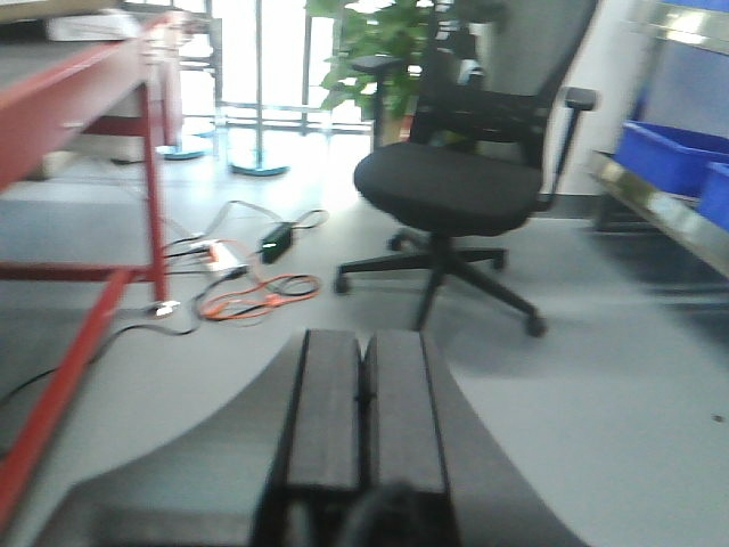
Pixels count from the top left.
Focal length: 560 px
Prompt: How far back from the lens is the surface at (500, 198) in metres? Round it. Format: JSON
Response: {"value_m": 1.3}

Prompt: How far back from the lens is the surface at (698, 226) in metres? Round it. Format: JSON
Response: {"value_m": 1.6}

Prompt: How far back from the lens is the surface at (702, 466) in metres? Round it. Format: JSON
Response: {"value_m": 1.2}

